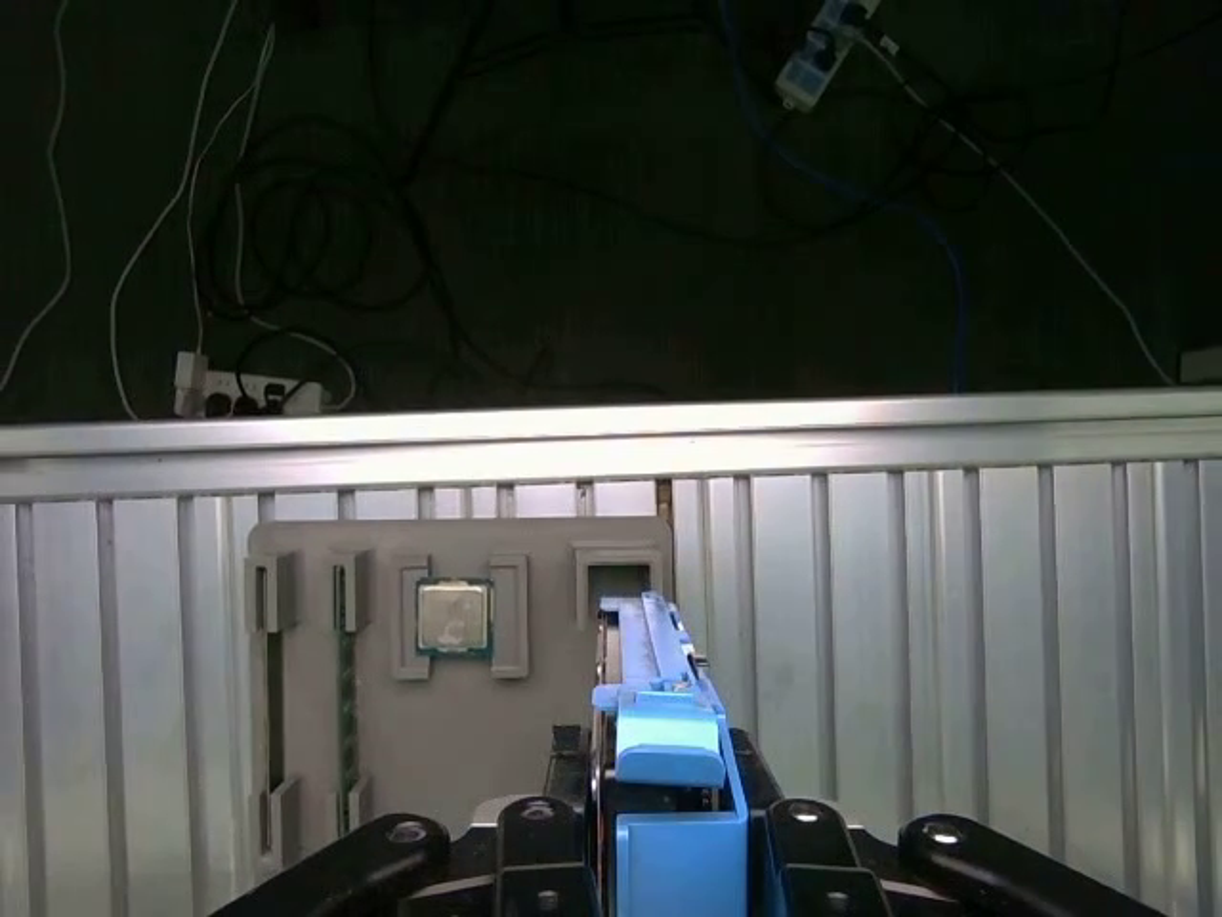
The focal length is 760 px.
Planning a pinch grasp on the processor chip: how wide is it? (Unit: metres)
0.033m

Let me know the depth of the processor chip. (Unit: metres)
0.356m

